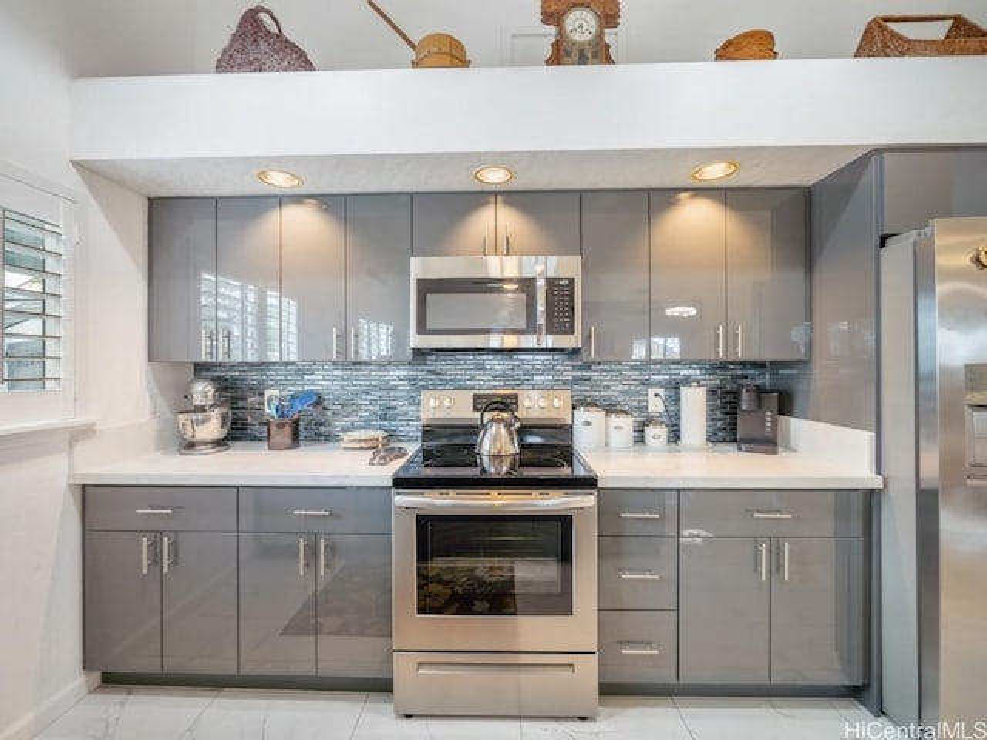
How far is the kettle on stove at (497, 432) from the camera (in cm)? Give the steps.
Opposite edges: (498, 400), (497, 475)
Physical span ≈ 31.3 cm
Apparent span = √((498 − 497)² + (475 − 400)²) = 75 px
Focal length ≈ 490 px
Depth = focal length × physical span ÷ apparent span = 490 × 31.3 ÷ 75 = 204.5 cm
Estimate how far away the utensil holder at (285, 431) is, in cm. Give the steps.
Opposite edges: (283, 417), (283, 450)
Physical span ≈ 15.9 cm
Apparent span = 450 − 417 = 33 px
Depth = focal length × physical span ÷ apparent span = 490 × 15.9 ÷ 33 = 236.1 cm
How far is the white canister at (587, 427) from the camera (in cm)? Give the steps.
Opposite edges: (589, 405), (589, 450)
Physical span ≈ 22.3 cm
Apparent span = 450 − 405 = 45 px
Depth = focal length × physical span ÷ apparent span = 490 × 22.3 ÷ 45 = 242.8 cm
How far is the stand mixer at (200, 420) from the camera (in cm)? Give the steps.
Opposite edges: (202, 378), (202, 453)
Physical span ≈ 35.3 cm
Apparent span = 453 − 378 = 75 px
Depth = focal length × physical span ÷ apparent span = 490 × 35.3 ÷ 75 = 230.6 cm
